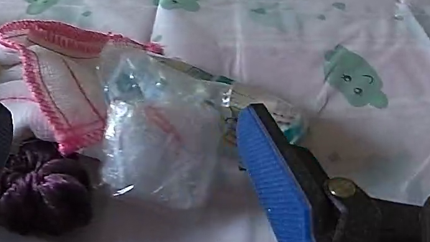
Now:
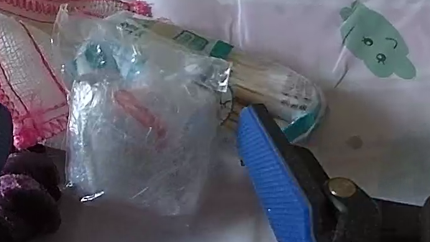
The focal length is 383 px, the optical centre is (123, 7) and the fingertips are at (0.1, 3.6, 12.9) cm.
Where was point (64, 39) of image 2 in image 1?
[106, 67]
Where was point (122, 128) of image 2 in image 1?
[150, 134]
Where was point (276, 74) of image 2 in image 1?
[267, 101]
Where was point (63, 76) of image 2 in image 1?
[102, 97]
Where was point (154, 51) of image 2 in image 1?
[172, 78]
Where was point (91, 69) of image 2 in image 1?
[121, 93]
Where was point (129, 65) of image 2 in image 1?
[152, 89]
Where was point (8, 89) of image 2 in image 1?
[53, 107]
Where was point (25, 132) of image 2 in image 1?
[68, 140]
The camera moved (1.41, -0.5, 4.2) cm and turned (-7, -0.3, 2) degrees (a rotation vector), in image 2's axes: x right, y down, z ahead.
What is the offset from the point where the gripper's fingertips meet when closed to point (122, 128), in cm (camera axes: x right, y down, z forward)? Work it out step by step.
Same point in image 1: (150, 134)
Lens distortion: small
Corrected for the turn = (150, 134) rotated by (7, 0.3, -2) degrees = (155, 83)
Parallax in y = 83 - 128 = -45 px
Pixels from centre = 83 - 7 = 76 px
Depth = (focal length * move down - pixels from centre * move ahead) / parallax = (383 * (-0.5) - 76 * 4.2) / (-45) = (-191.5 - 319.2) / (-45) = -510.7 / (-45) = 11.3 cm
Right of the camera = (x - centre x) * depth / focal length = (122 - 123) * 11.3 / 383 = 0.0 cm
Down from the camera = (y - centre y) * depth / focal length = (128 - 7) * 11.3 / 383 = 3.6 cm
From the fingertips = (right, down, depth) - fingertips = (0.0, 3.6, 11.3) - (0.1, 3.6, 12.9) = (-0.1, 0.0, -1.6) cm
Between the fingers? yes
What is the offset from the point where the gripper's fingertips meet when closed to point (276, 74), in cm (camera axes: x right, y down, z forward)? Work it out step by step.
Same point in image 1: (267, 101)
Lens distortion: too large to triangulate
Depth ≈ 14.0 cm
Right of the camera ≈ 6.0 cm
Down from the camera ≈ 2.6 cm
From the fingertips = (right, down, depth) - fingertips = (6.0, 2.6, 14.0) - (0.1, 3.6, 12.9) = (5.9, -1.0, 1.1) cm
Between the fingers? no
